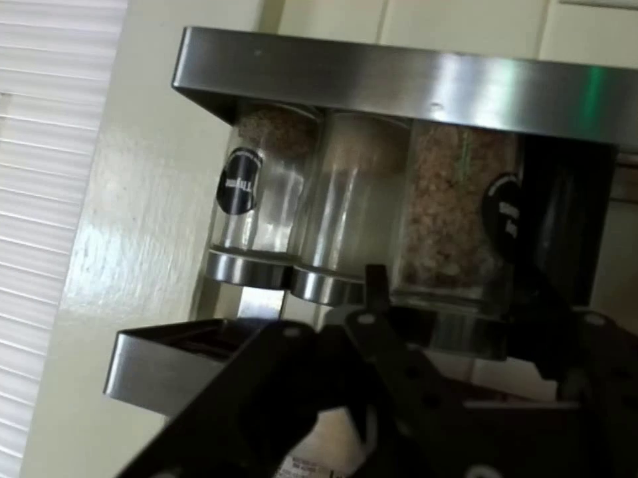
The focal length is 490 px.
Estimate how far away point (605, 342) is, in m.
0.111
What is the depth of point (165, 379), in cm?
18.7
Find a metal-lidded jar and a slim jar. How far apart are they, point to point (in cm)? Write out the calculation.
Metal-lidded jar: at (274, 137), depth ≈ 23.2 cm
Slim jar: at (353, 198), depth ≈ 21.8 cm
Gap across the image ≈ 4.9 cm
Depth gap = 23.2 − 21.8 = 1.4 cm
Total distance = √(gap across the image² + depth gap²) = √(4.9² + 1.4²) = 5.1 cm
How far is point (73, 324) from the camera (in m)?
0.280
